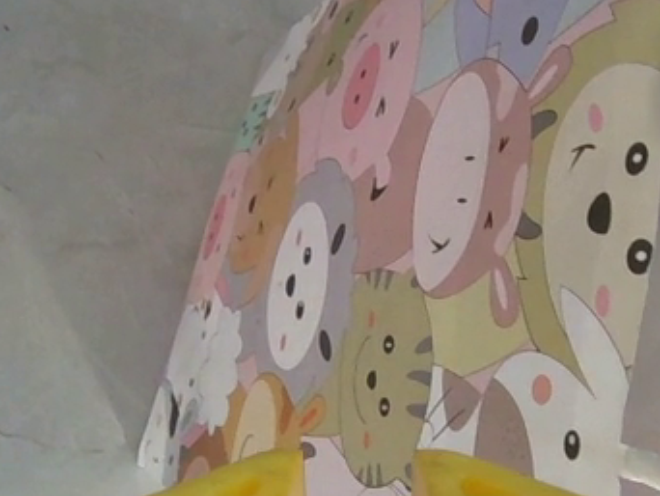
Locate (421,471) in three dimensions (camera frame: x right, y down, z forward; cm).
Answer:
(1.0, 2.4, 8.3)

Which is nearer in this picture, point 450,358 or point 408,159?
point 450,358

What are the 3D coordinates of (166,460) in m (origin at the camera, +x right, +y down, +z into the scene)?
(-0.065, 0.085, 0.313)

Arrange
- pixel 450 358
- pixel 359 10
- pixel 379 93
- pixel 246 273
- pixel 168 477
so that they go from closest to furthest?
pixel 450 358, pixel 379 93, pixel 359 10, pixel 246 273, pixel 168 477

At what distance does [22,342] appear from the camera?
0.327 metres

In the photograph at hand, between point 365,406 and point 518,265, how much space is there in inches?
2.38

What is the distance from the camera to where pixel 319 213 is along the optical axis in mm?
232

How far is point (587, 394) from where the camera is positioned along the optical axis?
122mm

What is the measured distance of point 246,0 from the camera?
0.369 meters

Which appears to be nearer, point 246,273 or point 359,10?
point 359,10

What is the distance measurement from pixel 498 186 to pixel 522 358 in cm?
3.7

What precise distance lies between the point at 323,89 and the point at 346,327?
9.3 cm

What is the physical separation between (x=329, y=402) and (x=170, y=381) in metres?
0.146

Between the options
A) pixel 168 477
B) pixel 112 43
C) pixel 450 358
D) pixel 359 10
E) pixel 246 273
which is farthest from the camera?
pixel 112 43

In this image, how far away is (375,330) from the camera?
0.619ft

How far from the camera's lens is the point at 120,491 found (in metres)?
0.345

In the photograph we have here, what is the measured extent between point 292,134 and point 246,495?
0.679 feet

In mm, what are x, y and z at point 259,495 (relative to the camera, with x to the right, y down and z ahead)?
(-7, 25, 78)

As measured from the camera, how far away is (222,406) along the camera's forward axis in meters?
0.268

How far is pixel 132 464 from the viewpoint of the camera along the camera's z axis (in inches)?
13.65

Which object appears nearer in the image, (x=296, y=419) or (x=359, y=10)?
(x=296, y=419)

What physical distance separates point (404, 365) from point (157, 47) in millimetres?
236

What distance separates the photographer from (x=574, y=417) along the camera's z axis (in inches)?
4.85
